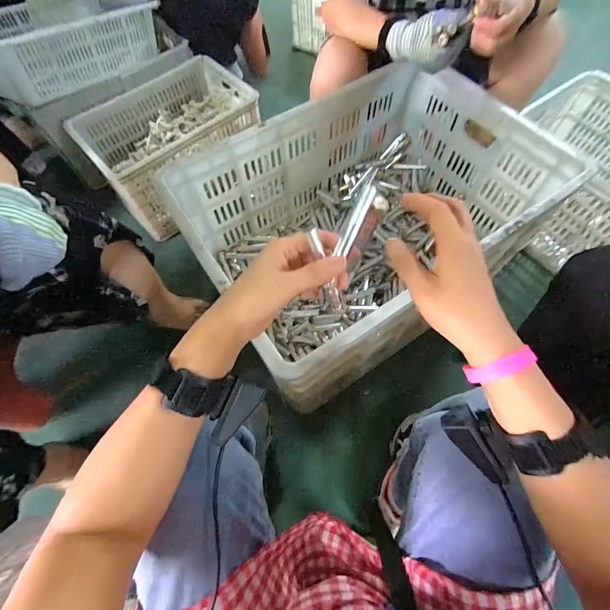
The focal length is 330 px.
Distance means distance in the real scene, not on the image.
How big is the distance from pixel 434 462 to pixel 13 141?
1480 millimetres

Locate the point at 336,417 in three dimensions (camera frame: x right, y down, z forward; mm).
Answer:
(76, 268, 791)

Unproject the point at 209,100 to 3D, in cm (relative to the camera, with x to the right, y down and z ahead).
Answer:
(-30.9, -66.2, 107.8)

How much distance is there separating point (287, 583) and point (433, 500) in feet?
0.65

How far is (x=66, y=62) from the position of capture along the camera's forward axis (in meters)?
0.82

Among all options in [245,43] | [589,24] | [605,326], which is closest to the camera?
[605,326]

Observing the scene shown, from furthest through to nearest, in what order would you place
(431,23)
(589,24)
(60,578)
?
1. (589,24)
2. (431,23)
3. (60,578)

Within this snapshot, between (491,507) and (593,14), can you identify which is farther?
(593,14)

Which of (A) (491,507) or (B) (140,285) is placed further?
(B) (140,285)

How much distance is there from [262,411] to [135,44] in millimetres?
1058

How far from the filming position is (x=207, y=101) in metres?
1.08

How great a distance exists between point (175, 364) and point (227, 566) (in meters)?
0.22

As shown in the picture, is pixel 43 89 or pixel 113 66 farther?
pixel 113 66

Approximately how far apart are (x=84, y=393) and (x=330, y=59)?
1004mm

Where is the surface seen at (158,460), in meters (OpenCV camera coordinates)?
(-0.122, 0.129, 0.277)

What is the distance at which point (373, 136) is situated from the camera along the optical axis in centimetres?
85.4

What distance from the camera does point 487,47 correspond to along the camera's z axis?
515 millimetres

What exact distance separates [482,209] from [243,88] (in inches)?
29.03

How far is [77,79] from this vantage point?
0.86 meters

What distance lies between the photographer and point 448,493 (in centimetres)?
35.1

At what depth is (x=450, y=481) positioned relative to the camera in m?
0.35

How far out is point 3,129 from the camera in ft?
3.43

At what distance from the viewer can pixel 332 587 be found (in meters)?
0.36
